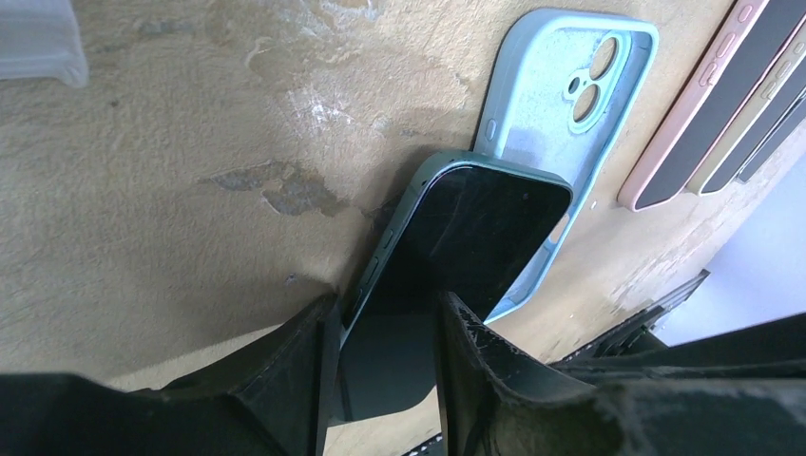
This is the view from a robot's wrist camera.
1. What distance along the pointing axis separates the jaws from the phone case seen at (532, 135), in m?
0.050 m
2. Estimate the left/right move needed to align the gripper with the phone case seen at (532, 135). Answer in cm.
right 5.5 cm
